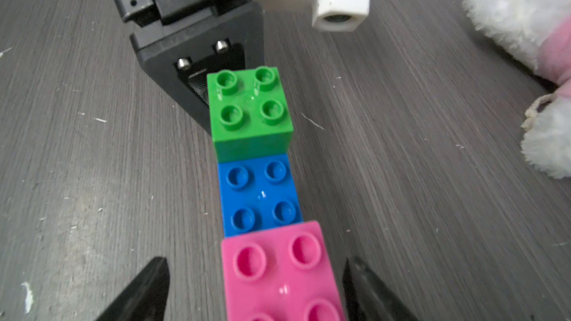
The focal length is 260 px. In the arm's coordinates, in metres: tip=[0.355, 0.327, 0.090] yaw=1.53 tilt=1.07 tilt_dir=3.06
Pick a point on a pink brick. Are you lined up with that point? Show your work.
Pink brick: at (282, 287)
Going straight down, the gripper lands at: (266, 268)
Gap right in the picture ≈ 0.002 m
Gap up in the picture ≈ -0.008 m
Picture right, in the arm's axes = (cos(yaw), sin(yaw)) = (cos(1.53), sin(1.53)) = (0.041, 0.999)
Picture up, in the arm's axes = (-sin(yaw), cos(yaw)) = (-0.999, 0.041)
Move = gap right × picture right + gap up × picture up = 0.002 × (0.041, 0.999) + (-0.008) × (-0.999, 0.041) = (0.008, 0.002) m
Goal = tip + move = (0.355, 0.327) + (0.008, 0.002) = (0.363, 0.329) m
Distance to move = √(0.008² + 0.002²) = 0.008 m
Lined up (within 0.02 m)? 0.008 < 0.02, so yes
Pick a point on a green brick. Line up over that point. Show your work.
Green brick: at (249, 109)
Going straight down, the gripper lands at: (266, 268)
Gap right in the picture ≈ -0.009 m
Gap up in the picture ≈ 0.050 m
Picture right, in the arm's axes = (cos(yaw), sin(yaw)) = (cos(1.53), sin(1.53)) = (0.041, 0.999)
Picture up, in the arm's axes = (-sin(yaw), cos(yaw)) = (-0.999, 0.041)
Move = gap right × picture right + gap up × picture up = -0.009 × (0.041, 0.999) + 0.050 × (-0.999, 0.041) = (-0.050, -0.007) m
Goal = tip + move = (0.355, 0.327) + (-0.050, -0.007) = (0.305, 0.320) m
Distance to move = √((-0.050)² + (-0.007)²) = 0.050 m
Already lined up (within 0.02 m)? 0.050 ≥ 0.02, so no
